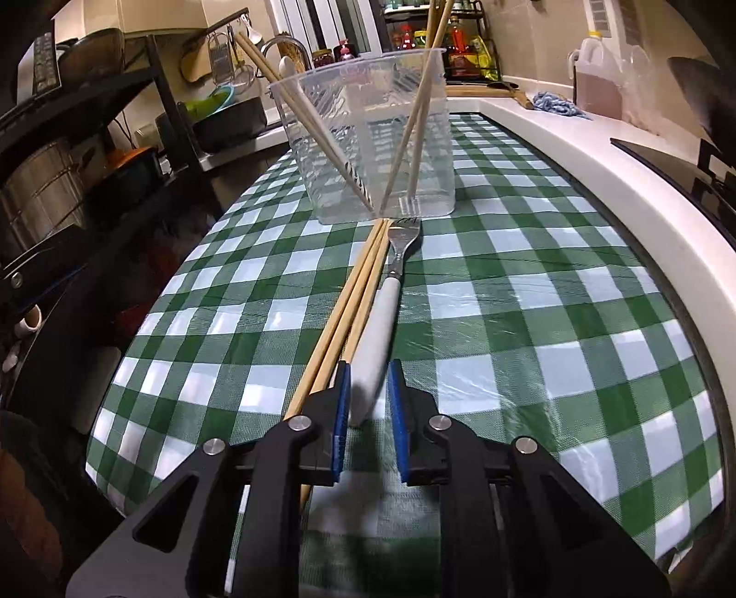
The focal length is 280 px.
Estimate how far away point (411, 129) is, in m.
0.201
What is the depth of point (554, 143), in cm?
25.7
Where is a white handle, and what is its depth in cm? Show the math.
Location: (371, 353)
Opposite edges: (356, 348), (387, 355)
Apparent size = sqrt((387 - 356)^2 + (355 - 348)^2) = 32 px
True size ≈ 1.7 cm
Distance from the camera = focal length * true size / apparent size = 280 * 1.7 / 32 = 14.9 cm
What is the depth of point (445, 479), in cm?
6.4
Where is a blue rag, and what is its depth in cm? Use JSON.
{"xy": [548, 102], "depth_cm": 36.0}
